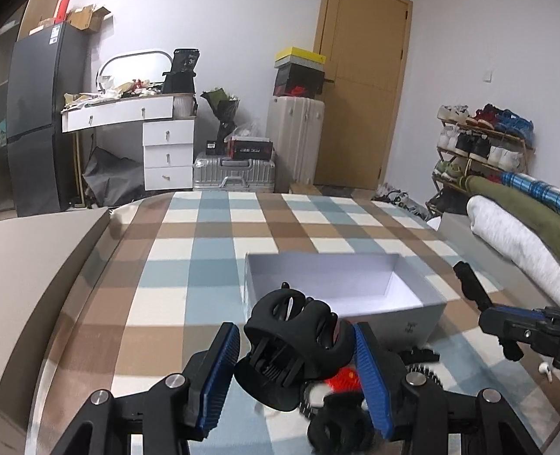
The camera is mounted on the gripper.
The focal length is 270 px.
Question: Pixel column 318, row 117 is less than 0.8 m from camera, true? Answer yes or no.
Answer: no

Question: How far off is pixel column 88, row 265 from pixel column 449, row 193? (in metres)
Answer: 1.93 m

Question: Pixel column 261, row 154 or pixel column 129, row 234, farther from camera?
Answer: pixel column 261, row 154

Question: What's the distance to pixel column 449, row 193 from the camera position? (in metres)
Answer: 1.57 m

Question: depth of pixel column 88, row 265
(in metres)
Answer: 0.28 m

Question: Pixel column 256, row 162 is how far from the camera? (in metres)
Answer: 1.49 m

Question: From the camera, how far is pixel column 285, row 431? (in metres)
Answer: 0.15 m

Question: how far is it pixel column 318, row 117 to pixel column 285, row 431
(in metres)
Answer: 1.75 m

